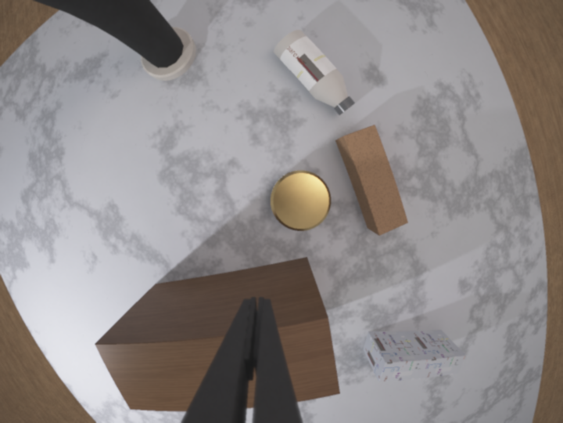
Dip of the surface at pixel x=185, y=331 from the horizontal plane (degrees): 90
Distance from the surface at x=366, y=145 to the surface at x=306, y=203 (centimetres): 11.3
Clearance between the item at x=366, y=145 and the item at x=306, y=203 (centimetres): 4.0
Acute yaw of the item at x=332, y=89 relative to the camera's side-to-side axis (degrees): 51
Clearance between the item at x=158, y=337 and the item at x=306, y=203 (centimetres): 4.8
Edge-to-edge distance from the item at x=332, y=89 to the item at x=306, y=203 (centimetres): 9.1
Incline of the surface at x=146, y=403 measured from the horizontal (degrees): 0
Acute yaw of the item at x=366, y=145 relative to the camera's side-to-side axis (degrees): 68
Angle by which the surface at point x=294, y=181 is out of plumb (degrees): 90
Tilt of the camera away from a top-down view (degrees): 8
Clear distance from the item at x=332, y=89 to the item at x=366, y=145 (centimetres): 3.0
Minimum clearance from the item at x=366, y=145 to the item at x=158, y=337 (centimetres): 10.4
